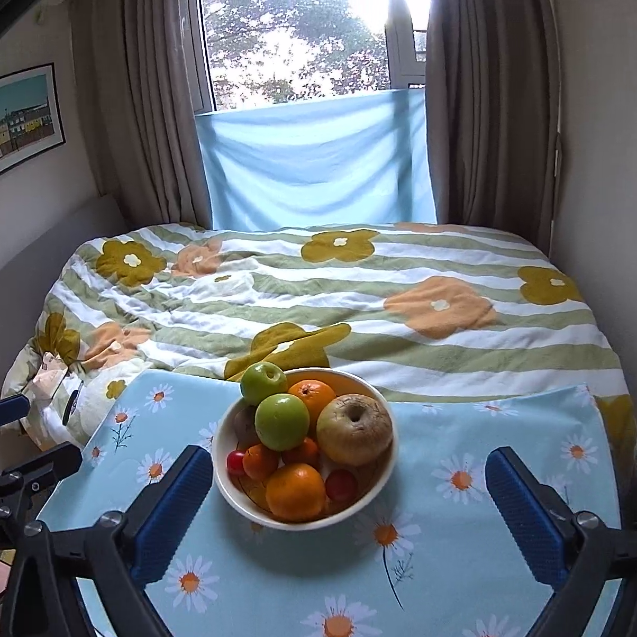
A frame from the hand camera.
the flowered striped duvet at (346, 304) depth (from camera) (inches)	34
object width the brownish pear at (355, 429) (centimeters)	7
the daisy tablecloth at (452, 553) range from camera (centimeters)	25
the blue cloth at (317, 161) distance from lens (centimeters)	130
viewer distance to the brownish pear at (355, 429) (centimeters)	28
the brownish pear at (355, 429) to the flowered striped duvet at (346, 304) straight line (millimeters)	605
